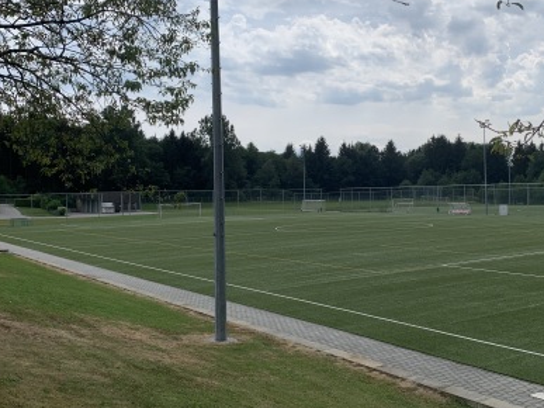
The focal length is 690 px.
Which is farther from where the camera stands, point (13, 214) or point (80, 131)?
point (13, 214)

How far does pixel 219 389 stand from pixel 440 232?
32.9m

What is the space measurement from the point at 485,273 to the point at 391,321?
7.83 meters

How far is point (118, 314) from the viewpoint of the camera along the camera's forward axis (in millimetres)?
14491

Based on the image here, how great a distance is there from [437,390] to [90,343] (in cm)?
506

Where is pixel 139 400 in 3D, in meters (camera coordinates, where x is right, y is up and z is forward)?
(-1.36, -2.04, 7.36)

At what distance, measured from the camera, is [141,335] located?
12267 mm

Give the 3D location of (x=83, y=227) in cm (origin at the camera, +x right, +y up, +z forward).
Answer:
(-1489, -184, 5651)

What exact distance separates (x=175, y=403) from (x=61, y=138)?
9.83 feet

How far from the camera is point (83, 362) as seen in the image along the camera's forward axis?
891 cm

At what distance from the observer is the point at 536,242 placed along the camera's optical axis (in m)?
32.1

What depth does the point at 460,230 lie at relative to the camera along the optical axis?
138ft

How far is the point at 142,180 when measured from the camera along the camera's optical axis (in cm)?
934

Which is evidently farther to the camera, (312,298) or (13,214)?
(13,214)

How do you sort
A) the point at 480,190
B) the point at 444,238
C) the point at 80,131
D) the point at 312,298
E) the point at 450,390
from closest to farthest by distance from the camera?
the point at 80,131
the point at 450,390
the point at 312,298
the point at 444,238
the point at 480,190

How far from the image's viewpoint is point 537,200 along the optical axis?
222 feet

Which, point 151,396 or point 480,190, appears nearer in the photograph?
point 151,396

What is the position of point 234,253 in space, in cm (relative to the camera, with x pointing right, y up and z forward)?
(-166, -222, 3106)

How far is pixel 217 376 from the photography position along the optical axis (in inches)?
377

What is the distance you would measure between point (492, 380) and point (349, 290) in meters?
9.37

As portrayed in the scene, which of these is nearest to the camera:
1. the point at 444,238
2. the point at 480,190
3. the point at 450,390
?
the point at 450,390

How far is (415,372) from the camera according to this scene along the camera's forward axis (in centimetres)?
1107

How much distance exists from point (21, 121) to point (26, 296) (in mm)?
8960
